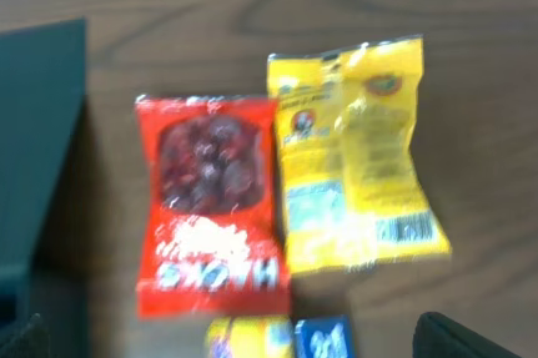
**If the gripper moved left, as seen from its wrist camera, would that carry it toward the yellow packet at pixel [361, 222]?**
No.

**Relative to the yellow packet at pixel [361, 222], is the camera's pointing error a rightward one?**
No.

